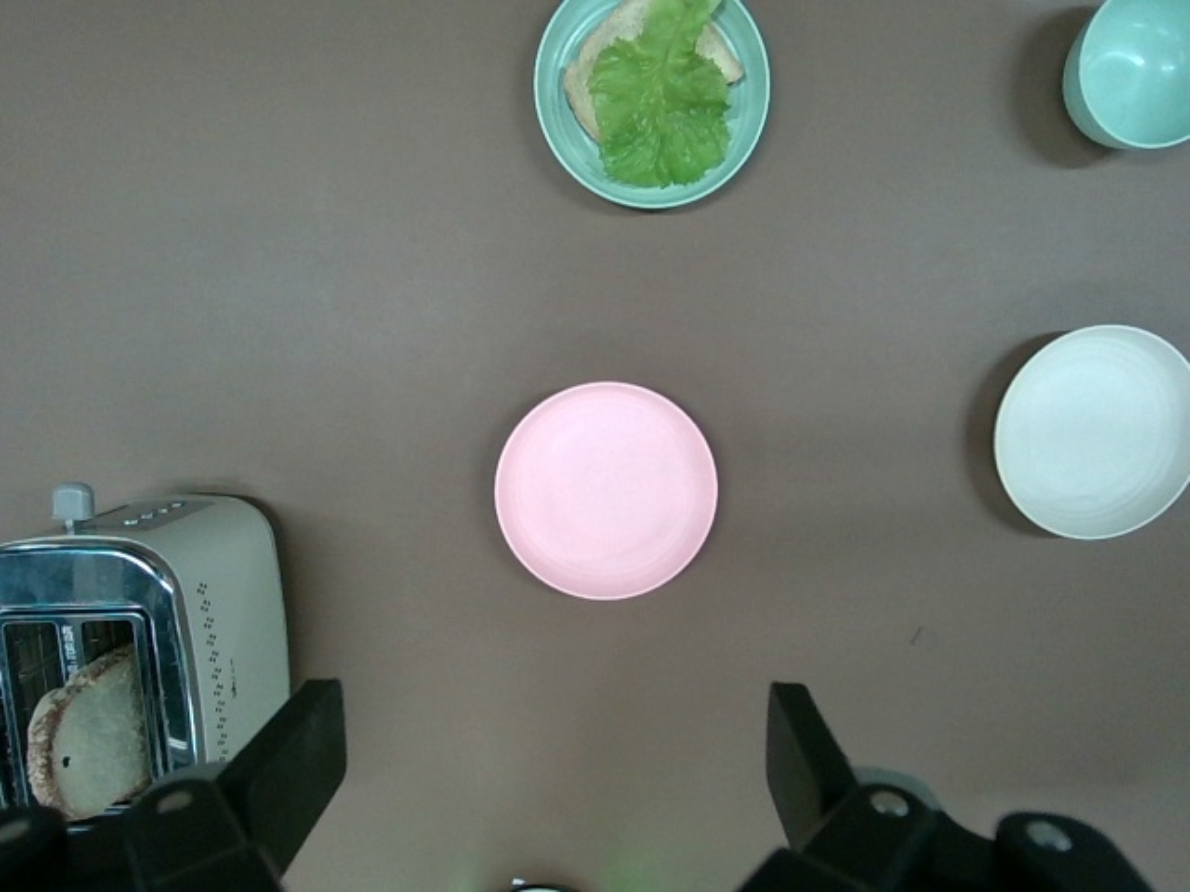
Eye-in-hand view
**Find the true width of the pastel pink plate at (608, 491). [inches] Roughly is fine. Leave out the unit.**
8

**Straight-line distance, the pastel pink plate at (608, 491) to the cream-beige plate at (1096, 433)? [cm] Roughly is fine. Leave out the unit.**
46

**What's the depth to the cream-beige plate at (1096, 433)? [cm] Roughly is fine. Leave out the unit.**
67

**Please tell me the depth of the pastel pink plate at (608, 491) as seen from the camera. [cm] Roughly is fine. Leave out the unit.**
66

